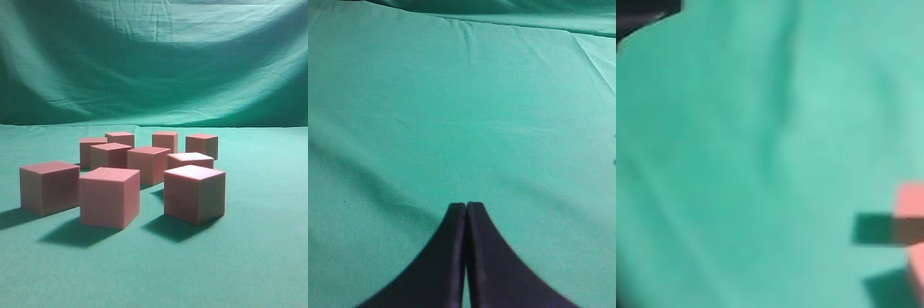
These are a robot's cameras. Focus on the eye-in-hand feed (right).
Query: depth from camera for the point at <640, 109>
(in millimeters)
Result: 673 millimeters
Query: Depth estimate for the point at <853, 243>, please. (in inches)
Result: 19.5 inches
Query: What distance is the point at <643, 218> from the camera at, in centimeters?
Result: 55.9 centimeters
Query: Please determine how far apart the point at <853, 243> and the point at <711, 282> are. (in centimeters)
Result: 10.2 centimeters
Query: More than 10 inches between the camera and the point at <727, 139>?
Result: Yes
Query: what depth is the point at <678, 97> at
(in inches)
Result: 26.6 inches
